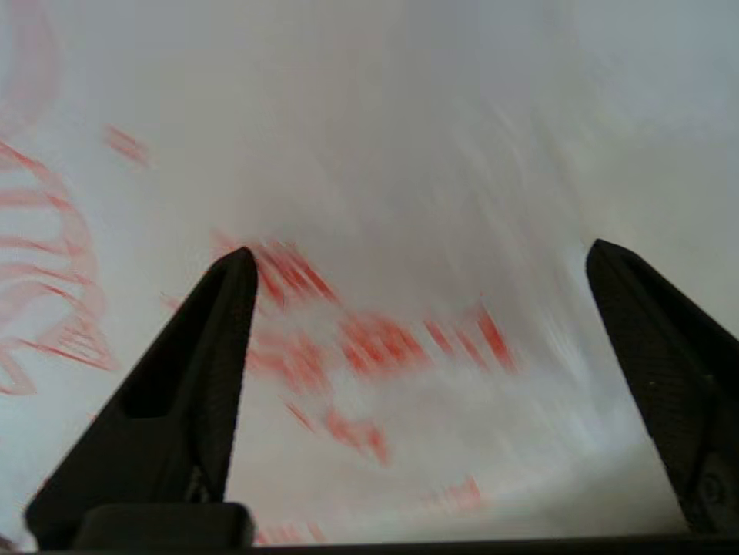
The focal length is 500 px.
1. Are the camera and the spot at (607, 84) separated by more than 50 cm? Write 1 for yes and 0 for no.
0
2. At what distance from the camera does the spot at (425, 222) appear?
19.6 cm
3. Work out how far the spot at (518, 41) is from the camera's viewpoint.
20.3 cm
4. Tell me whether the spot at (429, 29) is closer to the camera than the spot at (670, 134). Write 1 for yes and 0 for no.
1
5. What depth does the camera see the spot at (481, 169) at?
23.5 cm
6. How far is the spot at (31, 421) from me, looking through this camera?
26.7 cm
